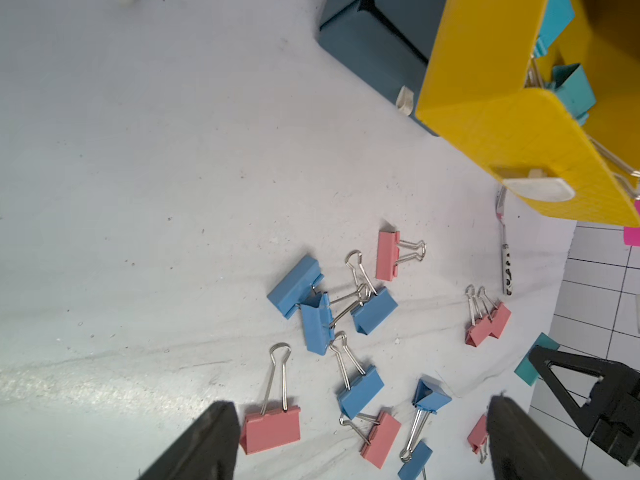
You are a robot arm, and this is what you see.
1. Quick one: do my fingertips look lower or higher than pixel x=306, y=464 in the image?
higher
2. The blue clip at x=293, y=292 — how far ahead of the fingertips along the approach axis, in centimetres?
17.5 cm
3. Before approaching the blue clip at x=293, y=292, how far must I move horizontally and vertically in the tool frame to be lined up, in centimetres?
5.3 cm left, 9.4 cm down
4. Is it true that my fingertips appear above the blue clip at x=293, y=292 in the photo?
no
